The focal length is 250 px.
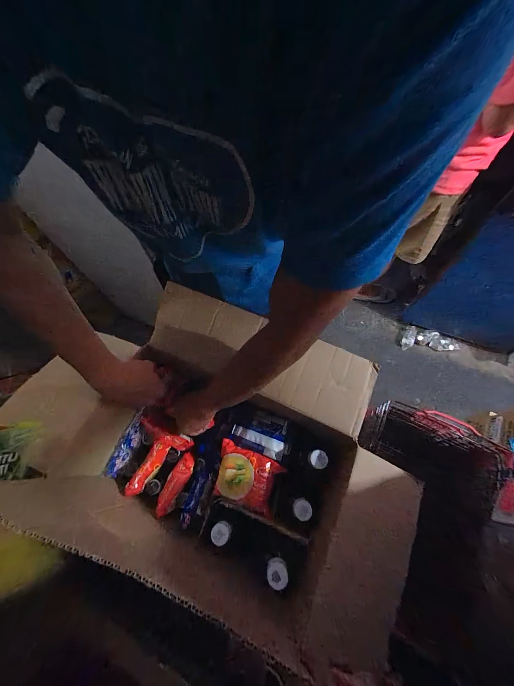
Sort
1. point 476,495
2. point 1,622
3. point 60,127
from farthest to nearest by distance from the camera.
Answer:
point 476,495
point 1,622
point 60,127

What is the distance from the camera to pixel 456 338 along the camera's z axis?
53.03 inches

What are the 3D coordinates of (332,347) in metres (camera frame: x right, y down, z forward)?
(0.130, 0.008, 0.428)

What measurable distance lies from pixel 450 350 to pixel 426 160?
1388mm

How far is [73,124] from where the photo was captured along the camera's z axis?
201mm

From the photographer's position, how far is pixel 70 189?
1.418 ft

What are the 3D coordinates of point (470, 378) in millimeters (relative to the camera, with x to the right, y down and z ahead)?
(959, 159, 1116)

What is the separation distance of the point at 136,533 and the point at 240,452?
23.1cm

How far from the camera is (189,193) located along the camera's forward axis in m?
0.257

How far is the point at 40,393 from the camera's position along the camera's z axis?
1.402 feet

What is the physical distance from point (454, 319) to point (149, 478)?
1621 mm

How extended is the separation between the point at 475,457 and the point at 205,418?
74.4cm

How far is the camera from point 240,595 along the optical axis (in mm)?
421

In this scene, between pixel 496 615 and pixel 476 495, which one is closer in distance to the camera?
pixel 496 615

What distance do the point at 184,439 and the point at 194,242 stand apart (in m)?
0.403

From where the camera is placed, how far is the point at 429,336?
1.297 m

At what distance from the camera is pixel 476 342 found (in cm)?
132.0

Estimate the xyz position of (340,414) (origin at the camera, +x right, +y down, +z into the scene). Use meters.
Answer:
(0.135, 0.115, 0.402)

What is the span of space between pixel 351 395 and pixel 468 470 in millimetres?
551

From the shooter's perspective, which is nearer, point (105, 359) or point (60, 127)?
point (60, 127)

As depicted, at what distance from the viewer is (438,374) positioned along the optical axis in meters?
1.215

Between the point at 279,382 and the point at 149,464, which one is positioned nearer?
the point at 279,382

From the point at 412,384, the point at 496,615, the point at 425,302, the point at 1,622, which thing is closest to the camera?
the point at 1,622
